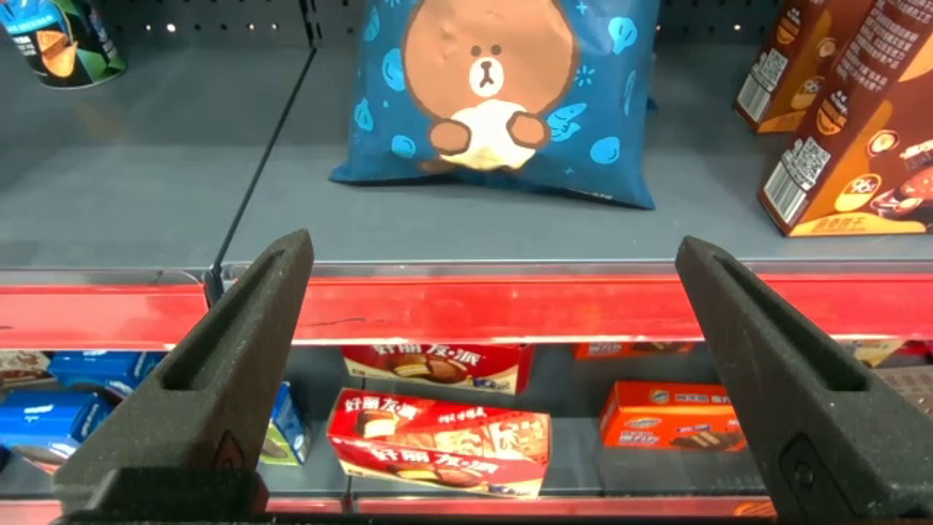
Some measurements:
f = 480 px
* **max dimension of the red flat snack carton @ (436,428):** 10 inches
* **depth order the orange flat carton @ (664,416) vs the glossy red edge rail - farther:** the orange flat carton
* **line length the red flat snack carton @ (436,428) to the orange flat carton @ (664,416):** 11 inches
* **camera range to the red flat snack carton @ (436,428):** 21 inches
